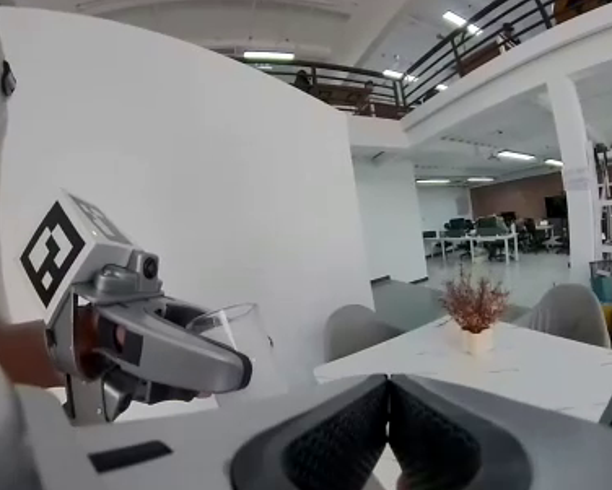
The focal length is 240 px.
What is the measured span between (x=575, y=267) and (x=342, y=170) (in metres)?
2.22

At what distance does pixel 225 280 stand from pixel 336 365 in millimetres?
812

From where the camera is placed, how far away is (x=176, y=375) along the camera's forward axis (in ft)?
0.44

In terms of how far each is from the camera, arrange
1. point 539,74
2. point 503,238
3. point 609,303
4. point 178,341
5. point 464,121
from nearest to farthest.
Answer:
point 178,341
point 609,303
point 539,74
point 464,121
point 503,238

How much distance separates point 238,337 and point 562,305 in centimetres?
127.9

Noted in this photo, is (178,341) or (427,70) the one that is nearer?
(178,341)

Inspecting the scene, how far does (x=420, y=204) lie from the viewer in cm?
500.0

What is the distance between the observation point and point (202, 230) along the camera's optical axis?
132.1 cm

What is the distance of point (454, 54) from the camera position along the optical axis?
8.018ft

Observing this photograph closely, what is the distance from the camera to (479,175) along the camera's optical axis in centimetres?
470.5

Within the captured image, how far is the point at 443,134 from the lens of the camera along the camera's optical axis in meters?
2.98

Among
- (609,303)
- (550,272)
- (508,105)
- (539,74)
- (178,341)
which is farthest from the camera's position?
(550,272)

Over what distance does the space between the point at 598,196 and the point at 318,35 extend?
6789 mm

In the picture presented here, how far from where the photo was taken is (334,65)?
134.30 inches

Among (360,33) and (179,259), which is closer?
(179,259)

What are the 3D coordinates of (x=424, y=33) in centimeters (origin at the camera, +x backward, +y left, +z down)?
(-427.5, -231.9, -500.9)

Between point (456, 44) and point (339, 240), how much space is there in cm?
341.7

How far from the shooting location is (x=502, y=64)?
164.3 cm

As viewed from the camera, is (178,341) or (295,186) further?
(295,186)

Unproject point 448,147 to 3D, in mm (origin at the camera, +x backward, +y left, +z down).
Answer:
(-3759, -2449, -1831)

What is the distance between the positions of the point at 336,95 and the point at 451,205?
12.234 ft

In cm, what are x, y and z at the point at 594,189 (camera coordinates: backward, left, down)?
(-111.7, -232.8, -53.5)

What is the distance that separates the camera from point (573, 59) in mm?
981
